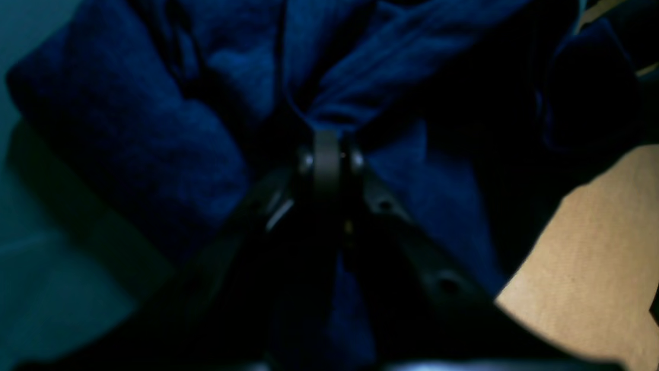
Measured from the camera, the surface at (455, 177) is 6 inches away.
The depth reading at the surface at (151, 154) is 4 inches.
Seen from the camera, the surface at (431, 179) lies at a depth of 6 inches.
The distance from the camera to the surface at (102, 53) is 4 inches.
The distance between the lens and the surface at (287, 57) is 4 inches.
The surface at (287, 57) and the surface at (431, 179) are 3 inches apart.
